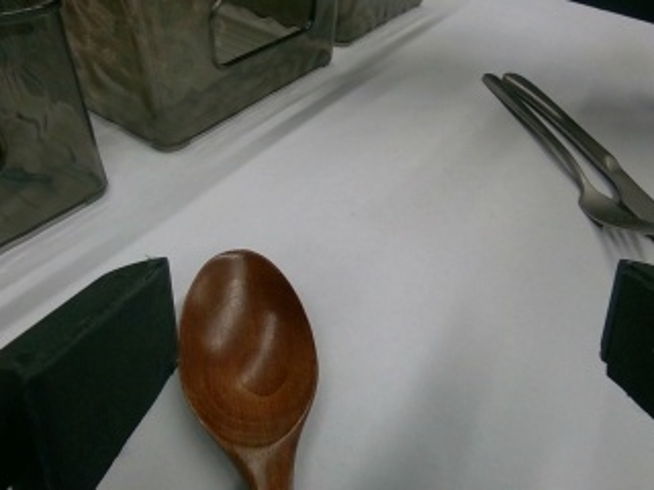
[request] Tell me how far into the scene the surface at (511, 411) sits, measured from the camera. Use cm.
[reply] around 14.7 cm
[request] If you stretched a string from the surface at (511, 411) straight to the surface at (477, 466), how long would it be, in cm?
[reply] around 2.4 cm
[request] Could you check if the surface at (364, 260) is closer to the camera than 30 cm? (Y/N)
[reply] Y
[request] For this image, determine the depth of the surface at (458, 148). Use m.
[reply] around 0.252 m
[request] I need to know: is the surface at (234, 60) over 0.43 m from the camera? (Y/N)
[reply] N
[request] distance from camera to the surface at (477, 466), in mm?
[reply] around 134 mm
